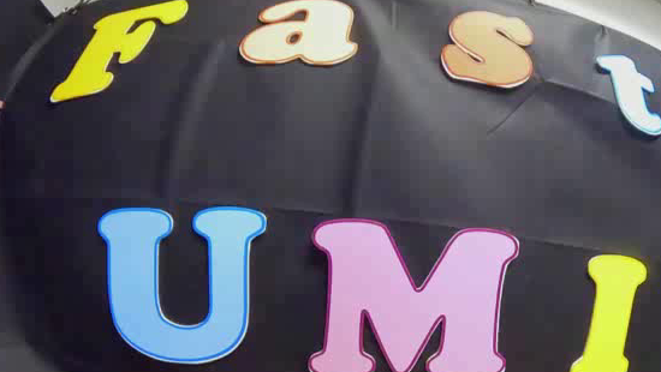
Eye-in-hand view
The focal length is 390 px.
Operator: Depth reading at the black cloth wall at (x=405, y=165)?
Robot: roughly 0.673 meters
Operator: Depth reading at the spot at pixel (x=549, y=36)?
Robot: roughly 0.765 meters
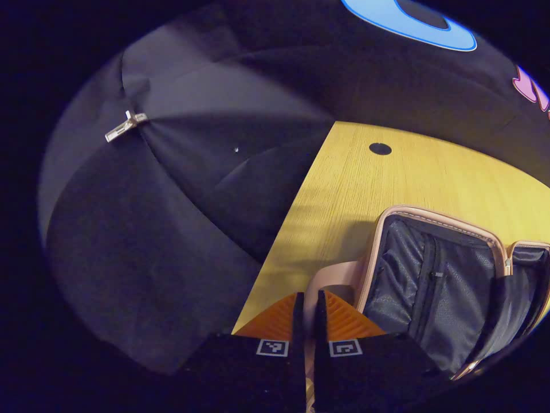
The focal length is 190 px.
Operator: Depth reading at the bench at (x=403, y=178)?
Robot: roughly 0.300 meters
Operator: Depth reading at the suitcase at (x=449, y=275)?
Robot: roughly 0.137 meters
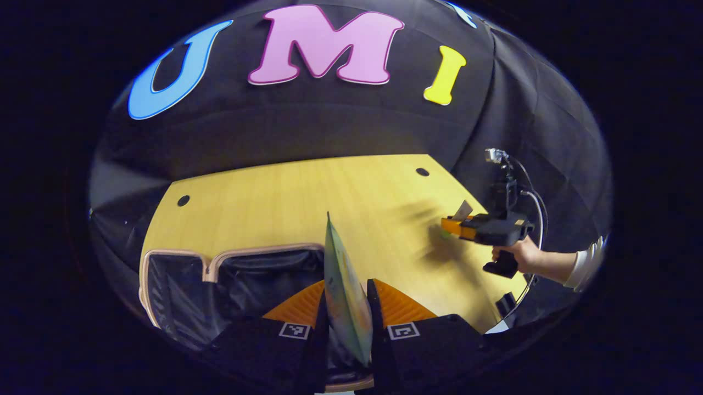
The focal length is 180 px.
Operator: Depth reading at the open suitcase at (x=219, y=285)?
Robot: roughly 0.209 meters
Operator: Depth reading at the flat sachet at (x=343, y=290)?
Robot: roughly 0.091 meters
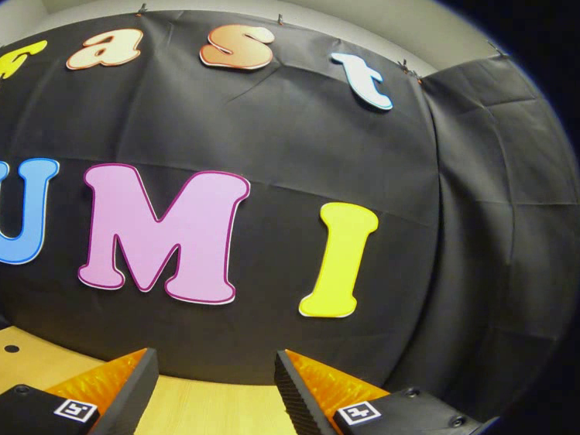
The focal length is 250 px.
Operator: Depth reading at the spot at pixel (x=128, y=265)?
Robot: roughly 0.429 meters
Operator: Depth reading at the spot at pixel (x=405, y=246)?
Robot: roughly 0.640 meters
